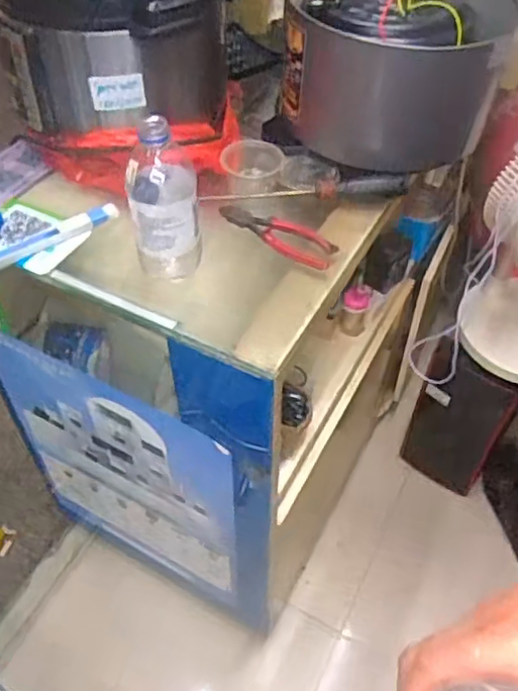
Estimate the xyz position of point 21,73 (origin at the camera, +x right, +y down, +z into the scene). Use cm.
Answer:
(-28.8, -33.1, 76.1)

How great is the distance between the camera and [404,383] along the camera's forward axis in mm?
1646

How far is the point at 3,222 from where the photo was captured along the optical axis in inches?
30.85

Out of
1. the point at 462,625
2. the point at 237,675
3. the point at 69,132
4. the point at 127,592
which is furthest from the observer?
the point at 127,592

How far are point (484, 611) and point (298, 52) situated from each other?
0.661 metres

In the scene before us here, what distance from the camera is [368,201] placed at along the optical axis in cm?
79.6

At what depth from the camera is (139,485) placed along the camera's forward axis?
41.17 inches

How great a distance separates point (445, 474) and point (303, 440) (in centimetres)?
74.5

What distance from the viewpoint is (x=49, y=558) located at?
145.4cm

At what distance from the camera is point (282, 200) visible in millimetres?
805

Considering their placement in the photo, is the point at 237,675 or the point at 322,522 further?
the point at 322,522

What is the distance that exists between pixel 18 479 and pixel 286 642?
815mm

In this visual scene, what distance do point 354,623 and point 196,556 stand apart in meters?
0.443

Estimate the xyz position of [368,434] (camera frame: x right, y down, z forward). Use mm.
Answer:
(272, 221, 1610)

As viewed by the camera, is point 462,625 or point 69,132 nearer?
point 462,625

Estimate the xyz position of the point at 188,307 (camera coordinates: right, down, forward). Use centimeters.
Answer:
(-9.3, -5.0, 83.8)

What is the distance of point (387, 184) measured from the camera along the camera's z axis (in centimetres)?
79.3

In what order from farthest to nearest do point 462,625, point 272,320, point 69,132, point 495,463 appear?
point 495,463
point 69,132
point 272,320
point 462,625

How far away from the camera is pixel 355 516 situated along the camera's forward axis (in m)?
1.535

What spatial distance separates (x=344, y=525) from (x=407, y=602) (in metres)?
0.208

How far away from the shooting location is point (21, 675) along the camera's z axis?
4.344 ft

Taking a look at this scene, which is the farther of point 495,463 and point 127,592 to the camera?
point 495,463

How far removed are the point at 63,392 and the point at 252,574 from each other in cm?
49.2
